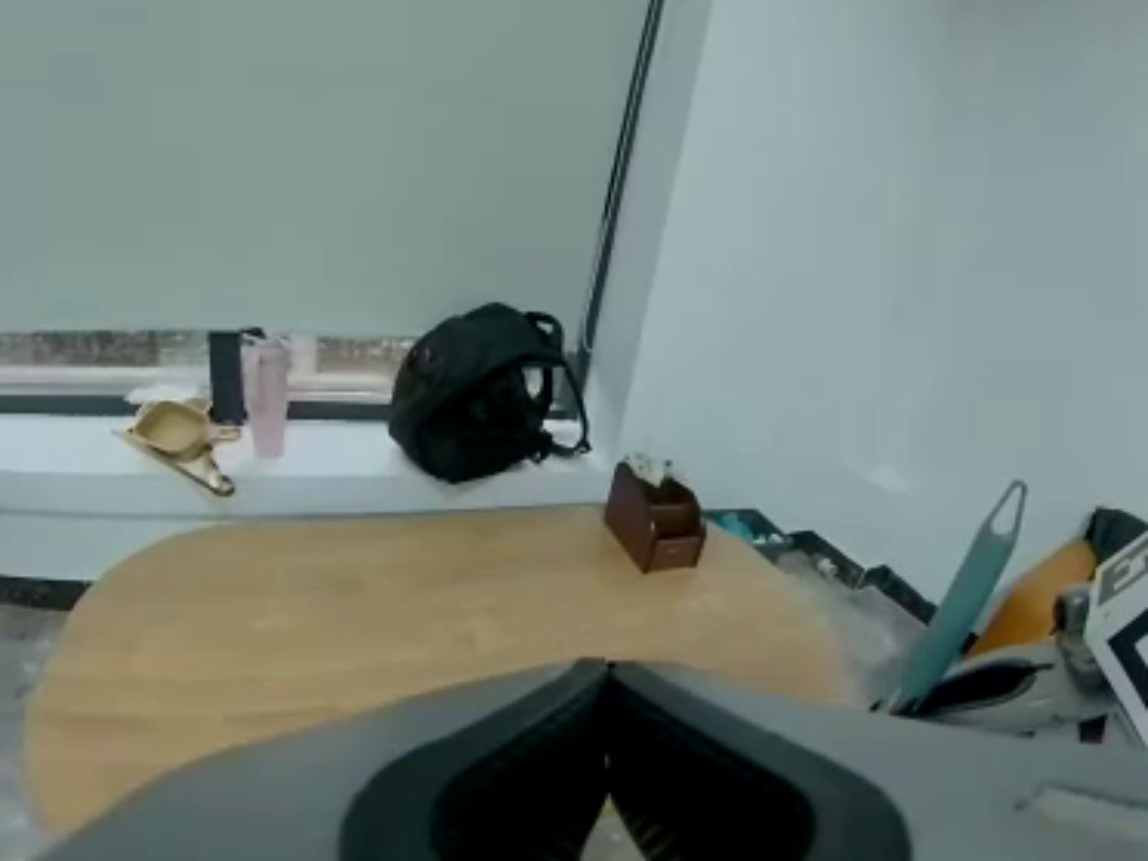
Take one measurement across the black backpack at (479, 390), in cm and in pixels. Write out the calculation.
Physical size ≈ 33.5 cm
Edges: (462, 317), (499, 470)
Size in pixels = √((499 − 462)² + (470 − 317)²) = 157 px
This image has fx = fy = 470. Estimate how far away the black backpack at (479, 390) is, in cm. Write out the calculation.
Distance from the camera = focal length × physical size / size in pixels = 470 × 33.5 / 157 = 100.3 cm
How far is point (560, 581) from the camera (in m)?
0.634
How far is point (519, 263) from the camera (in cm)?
109.5
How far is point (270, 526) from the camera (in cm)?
59.3
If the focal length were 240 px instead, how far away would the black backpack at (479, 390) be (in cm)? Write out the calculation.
Distance from the camera = focal length × physical size / size in pixels = 240 × 33.5 / 157 = 51.2 cm
